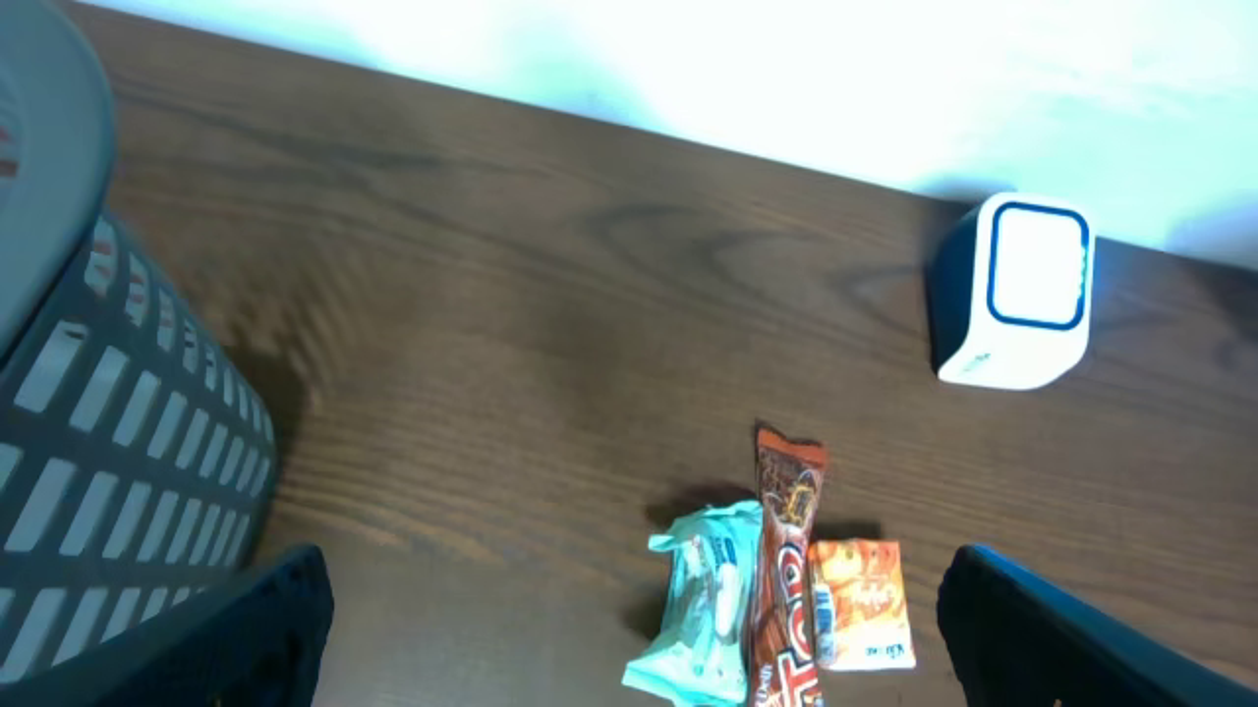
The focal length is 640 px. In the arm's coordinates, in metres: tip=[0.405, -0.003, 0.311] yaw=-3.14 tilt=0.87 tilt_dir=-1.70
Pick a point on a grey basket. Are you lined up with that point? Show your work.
Grey basket: pixel (138, 433)
Where the gripper would land if lowered straight down: (549, 613)
Gap right in the picture ≈ -0.156 m
Gap up in the picture ≈ 0.054 m
Picture right, in the arm's axes = (cos(yaw), sin(yaw)) = (cos(-3.14), sin(-3.14)) = (-1.000, -0.002)
Picture up, in the arm's axes = (-sin(yaw), cos(yaw)) = (0.002, -1.000)
Move = gap right × picture right + gap up × picture up = -0.156 × (-1.000, -0.002) + 0.054 × (0.002, -1.000) = (0.156, -0.054) m
New position = tip + move = (0.405, -0.003) + (0.156, -0.054) = (0.561, -0.057) m
Length of the move = √(0.156² + (-0.054)²) = 0.165 m
Lined up (within 0.02 m)? 0.165 ≥ 0.02, so no
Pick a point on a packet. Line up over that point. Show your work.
Packet: pixel (688, 668)
Where the gripper would land if lowered straight down: (549, 613)
Gap right in the picture ≈ 0.076 m
Gap up in the picture ≈ -0.028 m
Picture right, in the arm's axes = (cos(yaw), sin(yaw)) = (cos(-3.14), sin(-3.14)) = (-1.000, -0.002)
Picture up, in the arm's axes = (-sin(yaw), cos(yaw)) = (0.002, -1.000)
Move = gap right × picture right + gap up × picture up = 0.076 × (-1.000, -0.002) + (-0.028) × (0.002, -1.000) = (-0.076, 0.028) m
New position = tip + move = (0.405, -0.003) + (-0.076, 0.028) = (0.329, 0.025) m
Length of the move = √((-0.076)² + 0.028²) = 0.081 m
Lined up already (within 0.02 m)? 0.081 ≥ 0.02, so no
